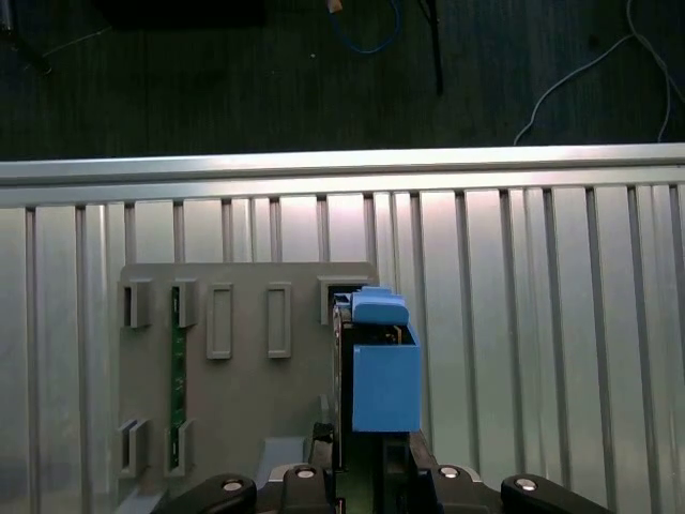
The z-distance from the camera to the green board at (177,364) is 31.9 centimetres.
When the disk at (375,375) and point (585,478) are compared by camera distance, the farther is point (585,478).
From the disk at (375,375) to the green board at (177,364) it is 24.9 centimetres.
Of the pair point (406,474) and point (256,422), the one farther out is point (256,422).
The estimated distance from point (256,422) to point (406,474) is 24.5 centimetres.
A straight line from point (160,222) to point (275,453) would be 20.5 centimetres long.
